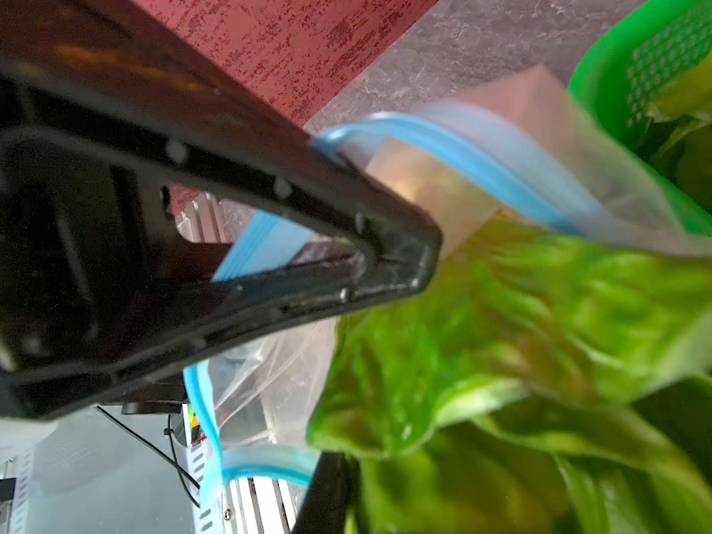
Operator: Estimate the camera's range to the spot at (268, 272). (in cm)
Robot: About 7.2 centimetres.
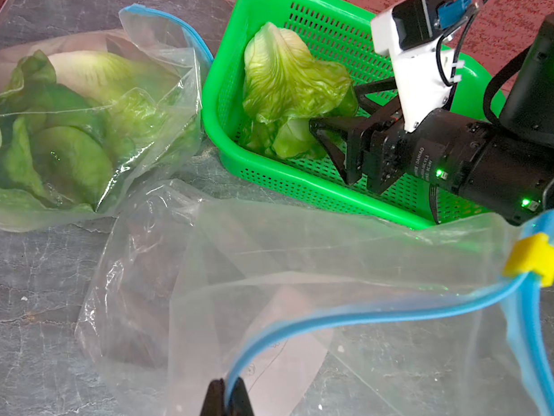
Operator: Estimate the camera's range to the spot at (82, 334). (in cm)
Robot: About 27.5 centimetres.
